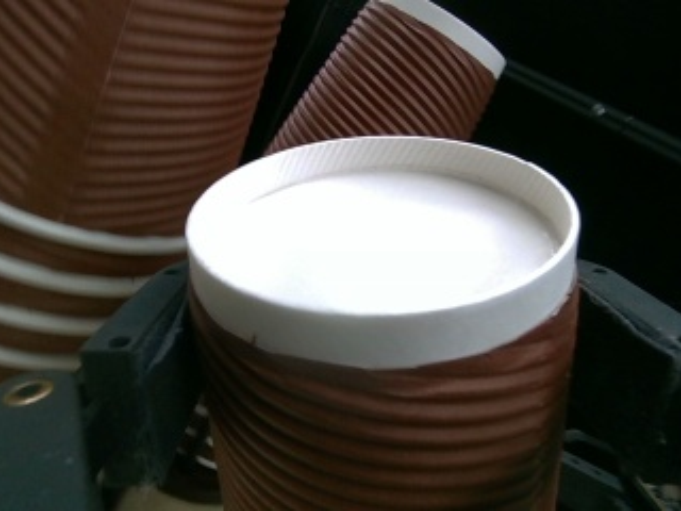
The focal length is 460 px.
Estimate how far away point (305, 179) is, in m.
0.099
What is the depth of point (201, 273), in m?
0.070
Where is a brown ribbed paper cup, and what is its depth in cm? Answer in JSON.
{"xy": [426, 367], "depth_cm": 5.9}
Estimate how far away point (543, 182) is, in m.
0.084
